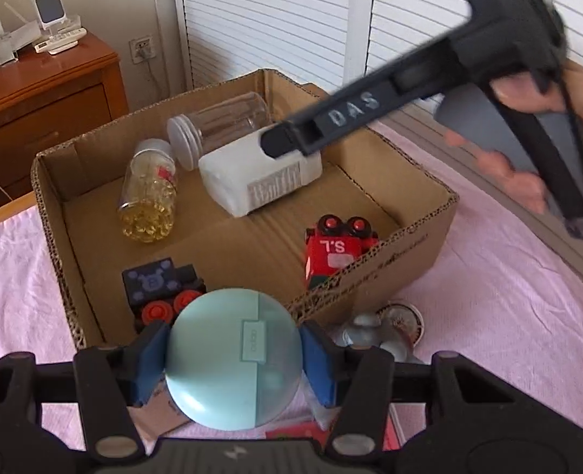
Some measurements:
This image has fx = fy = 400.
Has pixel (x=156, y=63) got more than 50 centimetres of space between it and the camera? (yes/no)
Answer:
Yes.
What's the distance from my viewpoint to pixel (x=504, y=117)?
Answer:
16 centimetres.
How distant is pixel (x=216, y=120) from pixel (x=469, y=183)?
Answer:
26 centimetres.
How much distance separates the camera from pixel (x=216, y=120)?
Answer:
35 centimetres.
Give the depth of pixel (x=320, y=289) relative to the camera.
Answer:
21 centimetres.
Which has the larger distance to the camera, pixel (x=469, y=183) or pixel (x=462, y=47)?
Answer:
Pixel (x=469, y=183).
